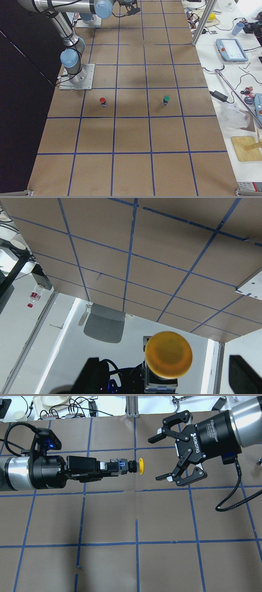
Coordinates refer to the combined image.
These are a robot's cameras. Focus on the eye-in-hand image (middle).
Is the cap located at (x=168, y=353)'s width under 0.08 m? Return a boolean.
Answer:
True
Checking: how far is the cap located at (x=168, y=353) from my camera right now? Measure in metres. Leave out the unit.
Answer:
0.182
